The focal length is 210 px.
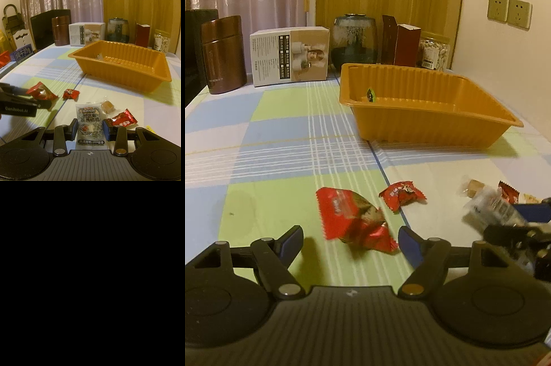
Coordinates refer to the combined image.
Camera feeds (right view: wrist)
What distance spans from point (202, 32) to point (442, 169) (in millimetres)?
583

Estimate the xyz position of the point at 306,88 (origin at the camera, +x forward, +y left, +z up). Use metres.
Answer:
(0.420, 0.133, 0.210)

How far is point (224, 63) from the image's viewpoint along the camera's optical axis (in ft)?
1.162

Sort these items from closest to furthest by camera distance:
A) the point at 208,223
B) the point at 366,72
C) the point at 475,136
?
the point at 208,223
the point at 475,136
the point at 366,72

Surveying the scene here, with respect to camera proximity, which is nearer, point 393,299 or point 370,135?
point 393,299

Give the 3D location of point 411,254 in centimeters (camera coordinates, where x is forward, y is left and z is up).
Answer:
(11.5, -2.6, -4.1)

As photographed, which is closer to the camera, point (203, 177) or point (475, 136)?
point (203, 177)

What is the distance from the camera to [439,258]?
82 millimetres

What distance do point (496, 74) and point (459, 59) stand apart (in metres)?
0.191

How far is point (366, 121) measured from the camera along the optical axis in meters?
0.251

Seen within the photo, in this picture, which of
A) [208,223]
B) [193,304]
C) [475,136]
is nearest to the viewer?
[193,304]

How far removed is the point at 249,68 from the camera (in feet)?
1.501

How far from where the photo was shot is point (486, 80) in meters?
0.555

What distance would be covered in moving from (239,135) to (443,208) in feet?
0.982

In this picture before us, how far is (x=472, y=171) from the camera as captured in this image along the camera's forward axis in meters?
0.260

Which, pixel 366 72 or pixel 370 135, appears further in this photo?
pixel 366 72

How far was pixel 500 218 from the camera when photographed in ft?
0.524

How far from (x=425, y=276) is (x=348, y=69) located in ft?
1.247

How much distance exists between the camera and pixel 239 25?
33.0 cm

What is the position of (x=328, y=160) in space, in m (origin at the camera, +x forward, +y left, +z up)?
(0.252, 0.047, 0.028)

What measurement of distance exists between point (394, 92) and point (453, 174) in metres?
0.231

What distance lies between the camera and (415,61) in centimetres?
51.7

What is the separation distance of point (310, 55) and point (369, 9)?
0.917ft
